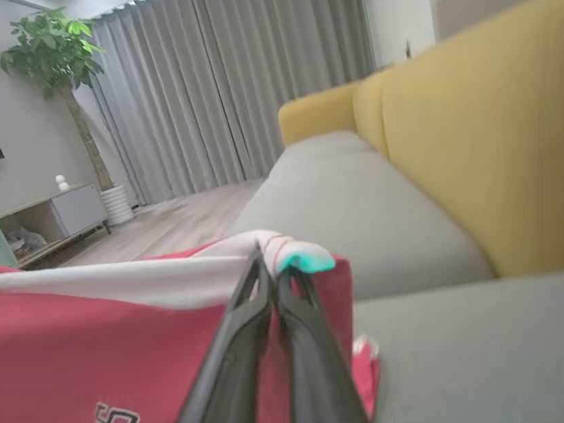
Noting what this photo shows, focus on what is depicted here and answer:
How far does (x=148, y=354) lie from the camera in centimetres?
12.0

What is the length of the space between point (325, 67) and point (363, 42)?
41.4 centimetres

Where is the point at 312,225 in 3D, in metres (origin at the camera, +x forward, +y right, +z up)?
(0.747, 0.068, -0.032)

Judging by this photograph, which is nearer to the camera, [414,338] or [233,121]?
[414,338]

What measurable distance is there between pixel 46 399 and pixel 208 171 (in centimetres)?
377.2

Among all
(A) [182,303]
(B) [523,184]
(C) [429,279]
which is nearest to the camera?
(A) [182,303]

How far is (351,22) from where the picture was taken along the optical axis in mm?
3258

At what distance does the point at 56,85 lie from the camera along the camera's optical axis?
297.3 cm

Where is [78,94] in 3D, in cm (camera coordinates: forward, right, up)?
(342.0, -208.7, 119.9)

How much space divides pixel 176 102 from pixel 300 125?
62.53 inches

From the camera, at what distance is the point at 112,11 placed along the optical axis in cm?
342.3

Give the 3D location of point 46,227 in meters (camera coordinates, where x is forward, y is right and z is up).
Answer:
(2.486, -1.797, -0.118)

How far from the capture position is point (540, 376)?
0.838ft

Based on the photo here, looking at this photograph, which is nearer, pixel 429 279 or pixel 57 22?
pixel 429 279

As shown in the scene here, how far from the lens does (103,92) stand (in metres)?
3.664

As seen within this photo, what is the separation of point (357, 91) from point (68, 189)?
232.2cm

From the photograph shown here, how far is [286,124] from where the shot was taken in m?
2.815

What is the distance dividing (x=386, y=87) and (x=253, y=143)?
2.443 metres

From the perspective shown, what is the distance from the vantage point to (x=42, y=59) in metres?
2.727

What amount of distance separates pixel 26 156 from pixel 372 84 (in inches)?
107.19

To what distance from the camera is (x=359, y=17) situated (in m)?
3.239

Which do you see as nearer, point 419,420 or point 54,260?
point 419,420

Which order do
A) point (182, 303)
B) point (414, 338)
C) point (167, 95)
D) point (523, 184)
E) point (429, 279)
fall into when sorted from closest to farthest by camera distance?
point (182, 303), point (414, 338), point (523, 184), point (429, 279), point (167, 95)
